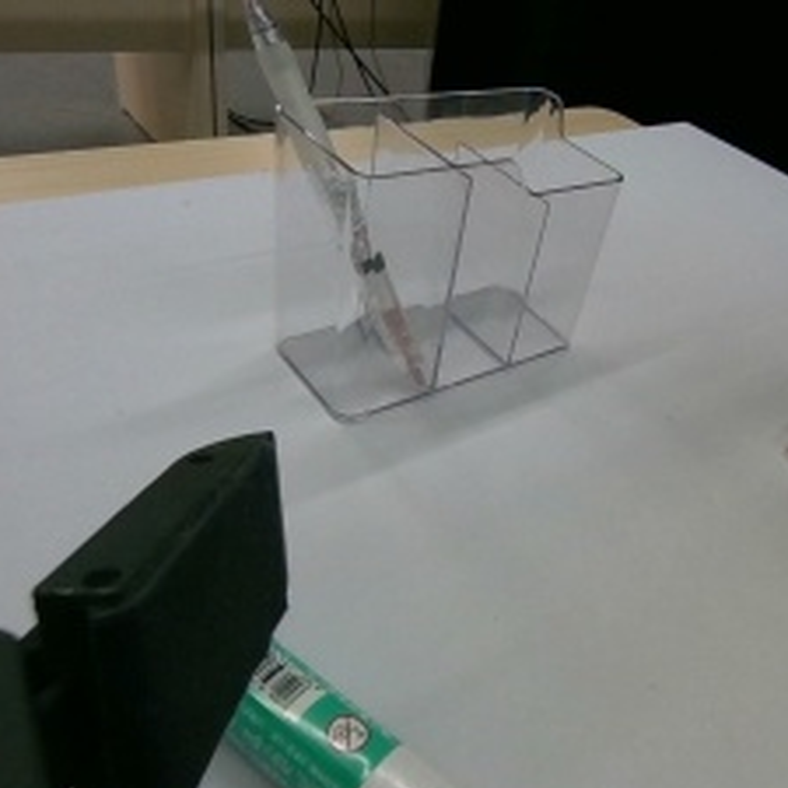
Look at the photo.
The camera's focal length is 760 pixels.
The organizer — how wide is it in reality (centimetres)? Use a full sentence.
The width of the organizer is 13.2 cm.

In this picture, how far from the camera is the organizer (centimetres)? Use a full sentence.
The camera sees the organizer at a depth of 25.2 cm.

